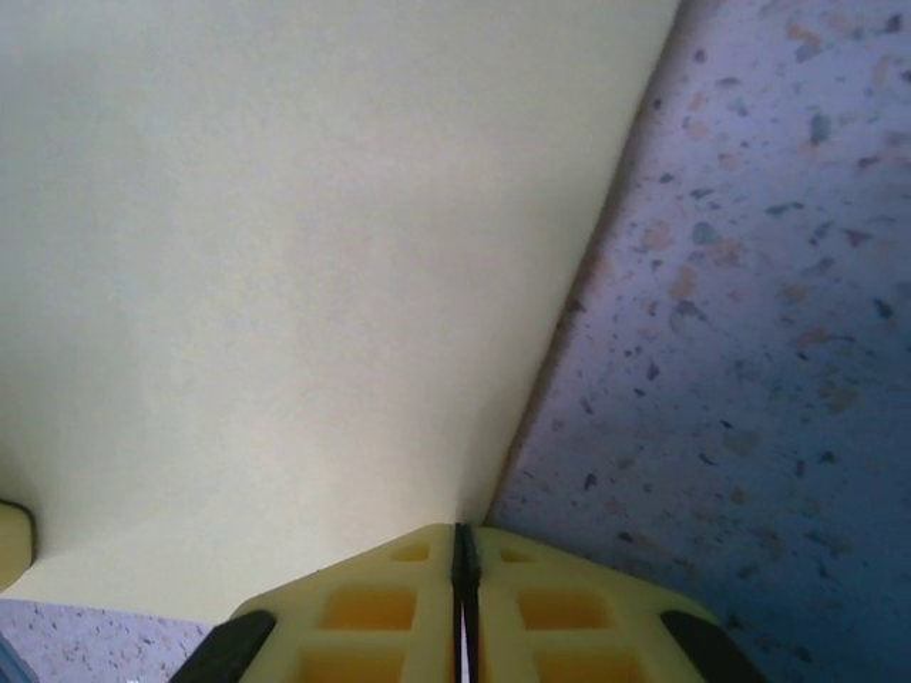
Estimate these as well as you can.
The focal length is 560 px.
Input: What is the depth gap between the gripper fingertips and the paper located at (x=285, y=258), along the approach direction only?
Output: 21 millimetres.
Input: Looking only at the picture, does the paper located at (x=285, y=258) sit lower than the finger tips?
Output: No.
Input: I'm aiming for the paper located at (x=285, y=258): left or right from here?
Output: Left.
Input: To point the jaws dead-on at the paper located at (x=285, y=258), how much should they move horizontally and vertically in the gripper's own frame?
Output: 30 millimetres left, then 45 millimetres up.
